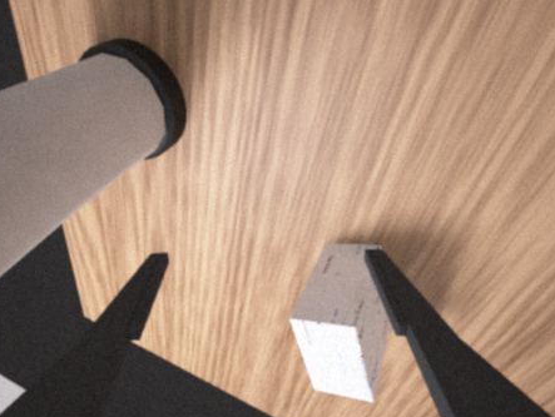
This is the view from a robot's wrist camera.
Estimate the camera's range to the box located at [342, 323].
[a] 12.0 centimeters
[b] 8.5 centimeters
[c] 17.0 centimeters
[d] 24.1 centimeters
d
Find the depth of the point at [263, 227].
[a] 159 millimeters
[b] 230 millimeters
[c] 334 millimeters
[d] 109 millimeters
c
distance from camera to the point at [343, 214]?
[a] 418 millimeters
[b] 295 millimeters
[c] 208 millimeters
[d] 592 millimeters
b
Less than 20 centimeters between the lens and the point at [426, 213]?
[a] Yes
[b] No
b
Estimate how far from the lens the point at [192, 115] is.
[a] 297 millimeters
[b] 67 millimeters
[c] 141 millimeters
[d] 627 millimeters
a
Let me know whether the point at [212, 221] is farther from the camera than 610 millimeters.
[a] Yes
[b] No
b
